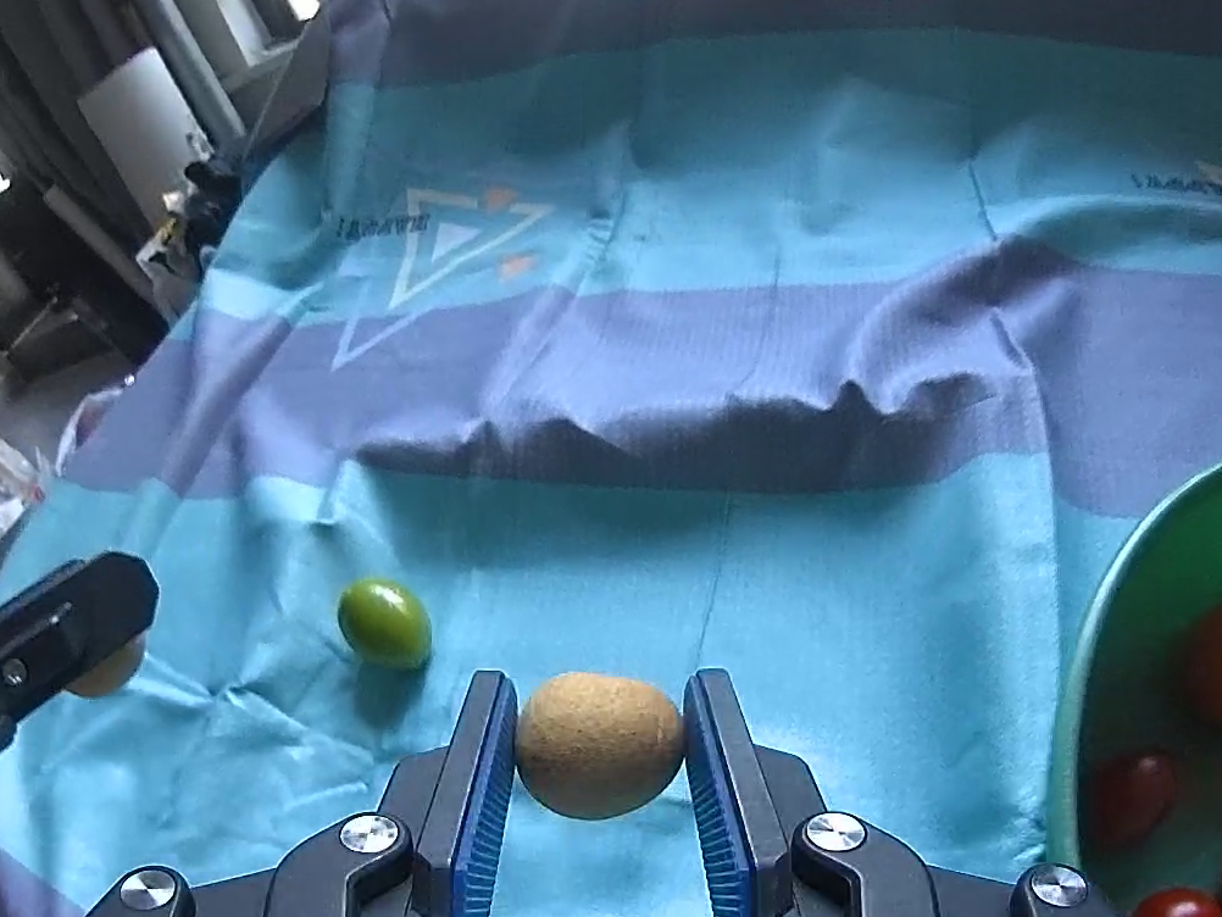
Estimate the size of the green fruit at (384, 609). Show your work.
True size ≈ 3.4 cm
Edges: (384, 579), (384, 665)
Size in pixels = 665 - 579 = 86 px
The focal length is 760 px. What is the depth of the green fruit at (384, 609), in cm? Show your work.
Distance = focal length · true size / size in pixels = 760 · 3.4 / 86 = 30.0 cm
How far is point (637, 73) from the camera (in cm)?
50.1
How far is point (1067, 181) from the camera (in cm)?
37.1
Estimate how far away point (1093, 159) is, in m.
0.376
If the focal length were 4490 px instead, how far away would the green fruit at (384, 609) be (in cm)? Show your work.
Distance = focal length · true size / size in pixels = 4490 · 3.4 / 86 = 177.5 cm
